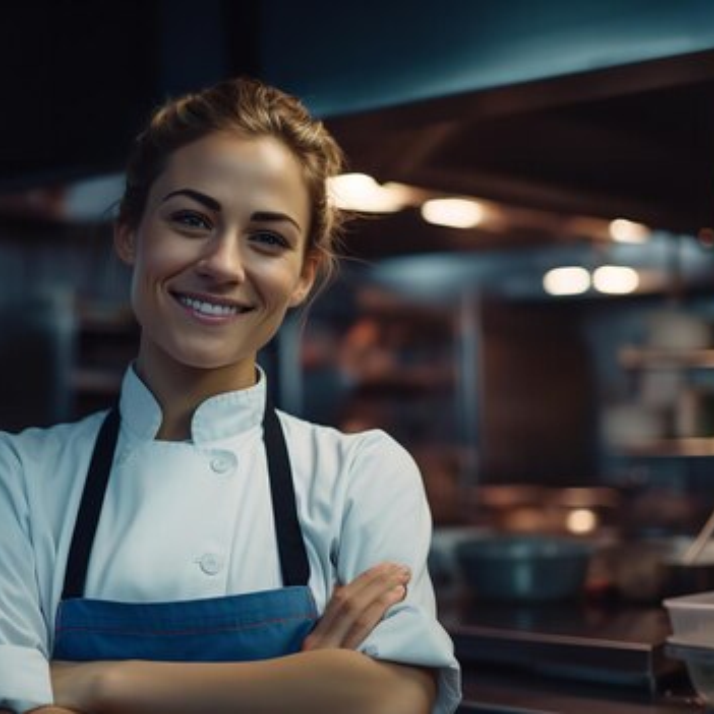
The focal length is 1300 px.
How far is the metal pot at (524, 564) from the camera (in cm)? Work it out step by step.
Opposite edges: (456, 560), (590, 560)
Actual size: about 27.6 cm
Apparent size = 590 - 456 = 134 px
Distance = focal length * actual size / apparent size = 1300 * 27.6 / 134 = 267.8 cm
